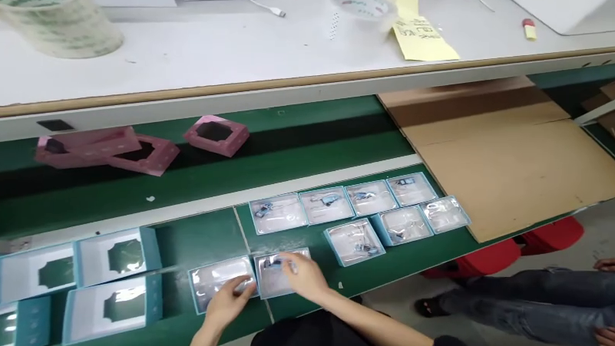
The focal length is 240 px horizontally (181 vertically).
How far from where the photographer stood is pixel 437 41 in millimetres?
403

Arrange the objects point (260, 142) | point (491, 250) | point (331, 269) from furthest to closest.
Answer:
point (491, 250), point (260, 142), point (331, 269)

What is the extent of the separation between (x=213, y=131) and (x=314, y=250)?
21.25 inches

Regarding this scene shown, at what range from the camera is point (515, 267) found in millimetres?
1670

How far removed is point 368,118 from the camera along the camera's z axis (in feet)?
2.915

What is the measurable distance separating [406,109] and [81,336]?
1.223 meters

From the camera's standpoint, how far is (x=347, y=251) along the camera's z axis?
633 mm

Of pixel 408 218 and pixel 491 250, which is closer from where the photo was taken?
pixel 408 218

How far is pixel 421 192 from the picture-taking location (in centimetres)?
72.5

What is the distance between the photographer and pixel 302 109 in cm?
91.1

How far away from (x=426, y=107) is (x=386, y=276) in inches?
33.15

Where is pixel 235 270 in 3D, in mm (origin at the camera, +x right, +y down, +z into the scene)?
(-178, 324, 611)

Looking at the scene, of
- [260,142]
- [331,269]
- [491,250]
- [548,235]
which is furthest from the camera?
[548,235]

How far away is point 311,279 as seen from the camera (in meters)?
0.454

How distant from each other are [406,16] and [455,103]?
70.8 centimetres

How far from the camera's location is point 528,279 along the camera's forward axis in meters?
0.938

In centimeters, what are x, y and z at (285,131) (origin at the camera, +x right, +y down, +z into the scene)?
(-7.1, -18.2, 84.2)

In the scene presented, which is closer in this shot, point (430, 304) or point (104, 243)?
point (104, 243)

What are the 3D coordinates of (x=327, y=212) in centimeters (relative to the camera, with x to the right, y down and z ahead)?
(5.9, 15.0, 68.1)

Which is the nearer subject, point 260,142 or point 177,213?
point 177,213

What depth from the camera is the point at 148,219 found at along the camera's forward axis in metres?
0.700

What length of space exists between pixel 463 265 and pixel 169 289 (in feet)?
3.624

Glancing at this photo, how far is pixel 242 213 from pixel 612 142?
1.704m
